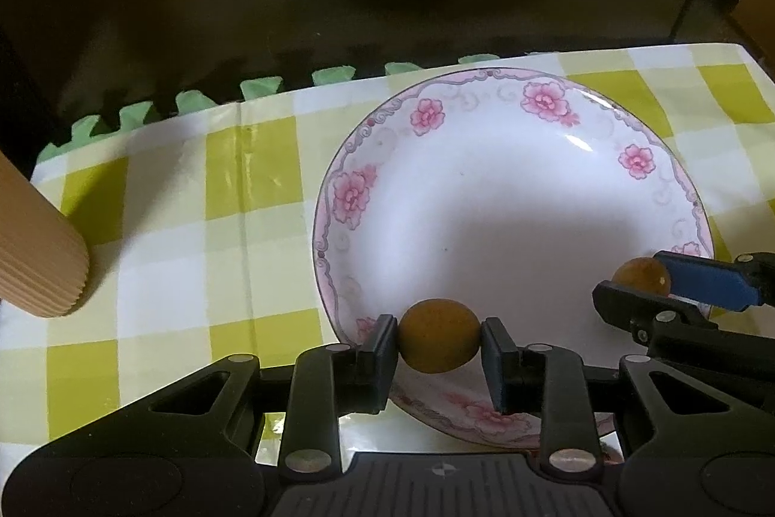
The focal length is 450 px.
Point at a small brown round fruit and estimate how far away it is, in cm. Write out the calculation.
Position in the image: (439, 334)
Opposite edges: (439, 298), (439, 372)
Span in pixels = 372 - 298 = 74 px
True span ≈ 2.5 cm
Distance from the camera = focal length · true span / span in pixels = 450 · 2.5 / 74 = 15.2 cm
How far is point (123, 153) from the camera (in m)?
0.22
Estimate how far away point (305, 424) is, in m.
0.07
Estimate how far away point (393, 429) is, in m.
0.17
